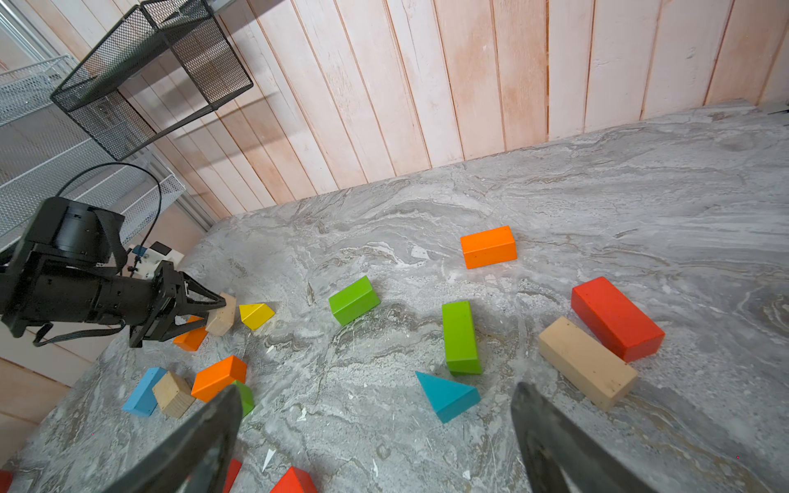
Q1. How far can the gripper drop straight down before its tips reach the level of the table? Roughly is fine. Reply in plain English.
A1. To bring its tips level with the table, the hand must descend 191 millimetres.

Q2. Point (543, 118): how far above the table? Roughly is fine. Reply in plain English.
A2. Point (543, 118) is 39 millimetres above the table.

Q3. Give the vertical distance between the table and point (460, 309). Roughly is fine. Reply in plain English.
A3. Measured up from the table, point (460, 309) is at 30 millimetres.

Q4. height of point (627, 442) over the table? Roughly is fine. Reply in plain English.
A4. Relative to the table, the height of point (627, 442) is 0 millimetres.

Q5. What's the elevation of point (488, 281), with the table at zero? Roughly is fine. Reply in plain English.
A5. Point (488, 281) is 0 millimetres above the table.

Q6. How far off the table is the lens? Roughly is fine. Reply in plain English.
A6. The camera is 283 millimetres above the table.

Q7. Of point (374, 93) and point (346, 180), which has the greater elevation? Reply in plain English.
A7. Of point (374, 93) and point (346, 180), point (374, 93) is higher.

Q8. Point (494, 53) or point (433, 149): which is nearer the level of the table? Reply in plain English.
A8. Of point (494, 53) and point (433, 149), point (433, 149) is lower.

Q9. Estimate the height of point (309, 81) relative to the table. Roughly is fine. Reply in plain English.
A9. Point (309, 81) is 218 millimetres above the table.

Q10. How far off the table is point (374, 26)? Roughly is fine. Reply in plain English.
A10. Measured up from the table, point (374, 26) is at 245 millimetres.

